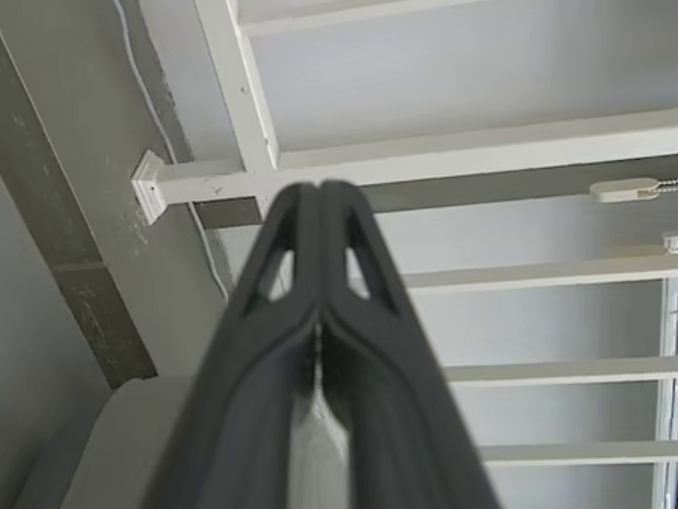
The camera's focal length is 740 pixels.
* **far object the point at [71, 283] vs the point at [538, 103]:** The point at [538, 103]
* **distant one of the point at [62, 160], the point at [426, 197]:** The point at [426, 197]
* **farther object (the point at [67, 330] | the point at [473, 381]):** The point at [473, 381]
* **the point at [671, 352] depth (from camera):** 111.5 cm
